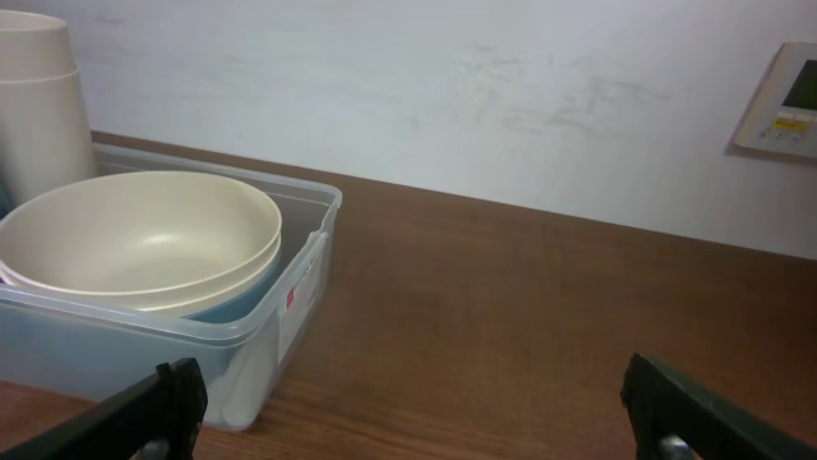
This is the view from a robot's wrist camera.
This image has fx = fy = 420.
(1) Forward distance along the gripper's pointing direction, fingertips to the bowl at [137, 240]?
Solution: about 23.9cm
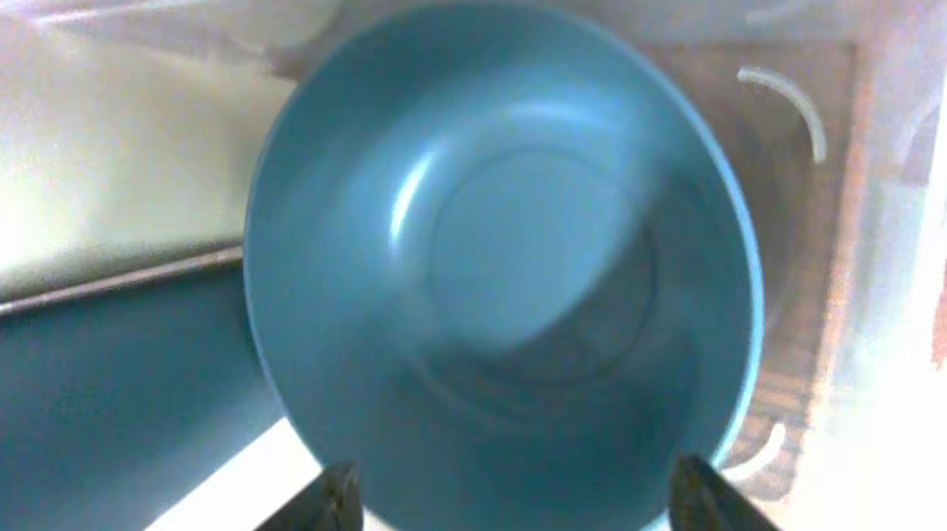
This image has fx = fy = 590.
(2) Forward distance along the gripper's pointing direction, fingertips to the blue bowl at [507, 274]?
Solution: about 13.8cm
